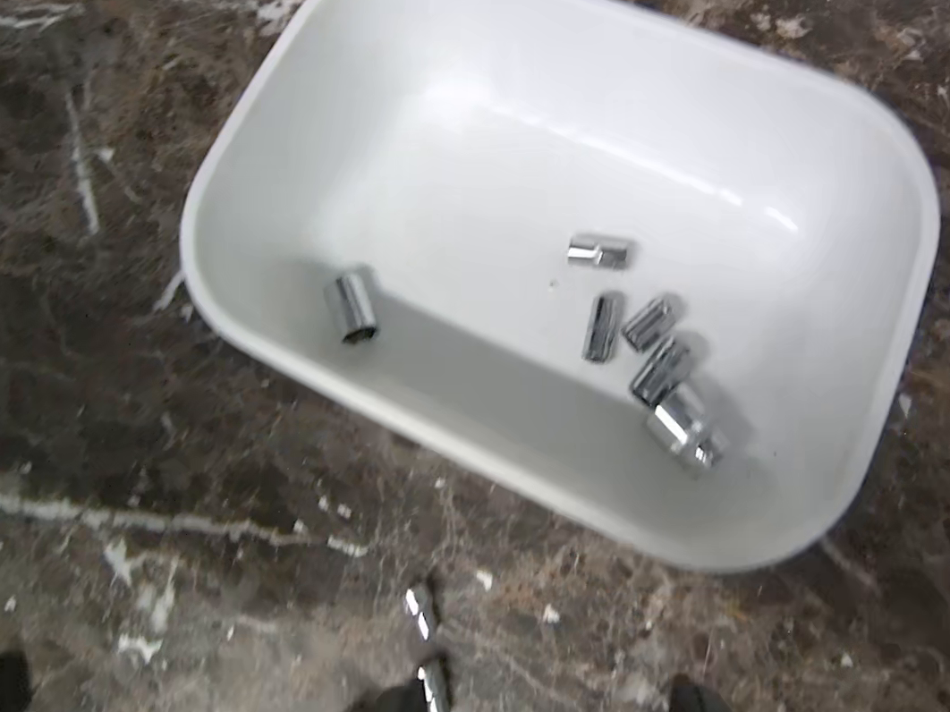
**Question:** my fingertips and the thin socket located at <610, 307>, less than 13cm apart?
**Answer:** no

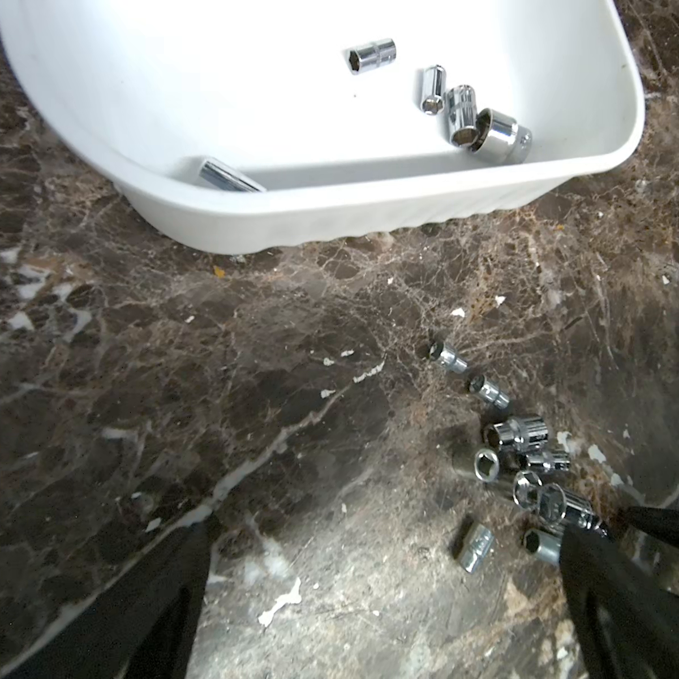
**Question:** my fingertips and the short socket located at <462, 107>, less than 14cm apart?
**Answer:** no

